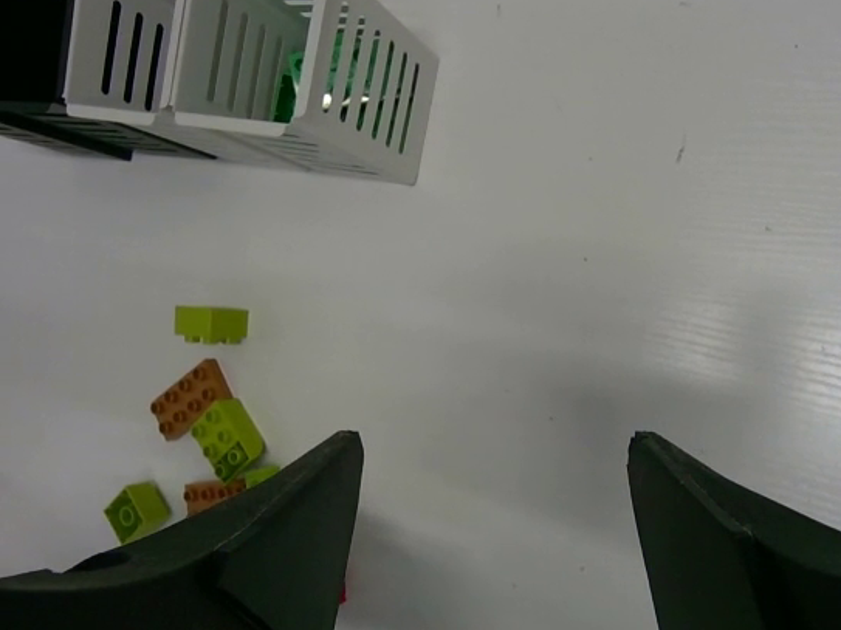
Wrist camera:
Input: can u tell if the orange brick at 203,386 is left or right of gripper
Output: left
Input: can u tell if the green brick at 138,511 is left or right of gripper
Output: left
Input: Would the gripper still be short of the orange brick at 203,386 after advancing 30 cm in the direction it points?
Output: no
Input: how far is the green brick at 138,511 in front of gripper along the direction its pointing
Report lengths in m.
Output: 0.115
